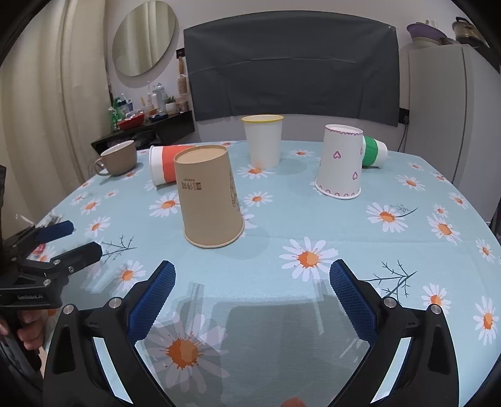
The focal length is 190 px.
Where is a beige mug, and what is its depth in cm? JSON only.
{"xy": [119, 158], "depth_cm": 37.7}
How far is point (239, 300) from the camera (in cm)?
14.1
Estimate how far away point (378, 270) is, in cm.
14.4
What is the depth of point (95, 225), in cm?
23.5
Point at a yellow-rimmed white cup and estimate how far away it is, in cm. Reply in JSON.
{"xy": [263, 129], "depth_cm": 28.9}
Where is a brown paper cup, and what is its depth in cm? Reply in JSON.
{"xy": [213, 219], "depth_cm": 17.7}
